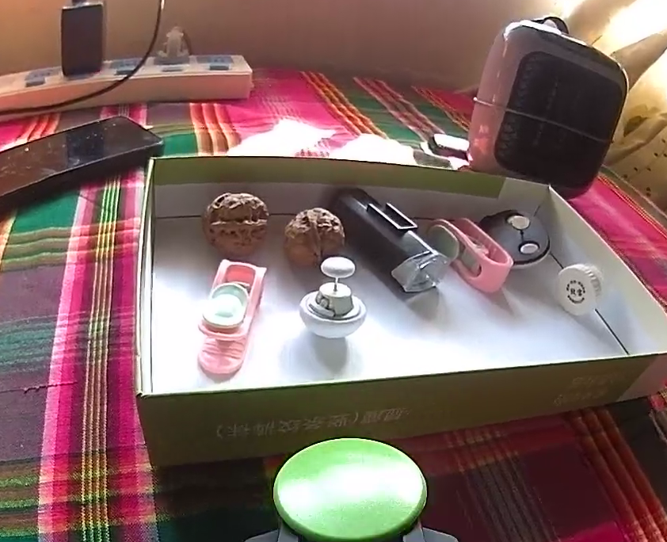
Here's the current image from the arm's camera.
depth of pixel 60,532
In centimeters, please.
Estimated at 11.3 centimeters.
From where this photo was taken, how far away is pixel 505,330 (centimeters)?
Approximately 22.2 centimeters.
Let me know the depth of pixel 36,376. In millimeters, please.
Depth: 155 millimeters.
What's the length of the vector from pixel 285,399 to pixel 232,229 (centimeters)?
It comes to 10.3 centimeters.
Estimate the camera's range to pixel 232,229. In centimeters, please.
About 21.1 centimeters.
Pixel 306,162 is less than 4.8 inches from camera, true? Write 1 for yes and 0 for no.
0
